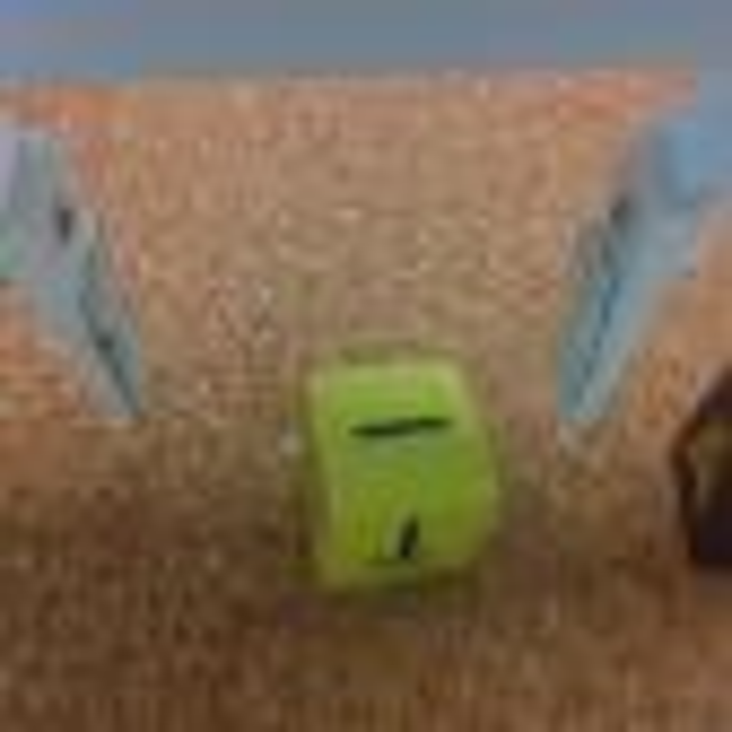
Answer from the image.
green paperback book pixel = not in the image
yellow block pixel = (405, 474)
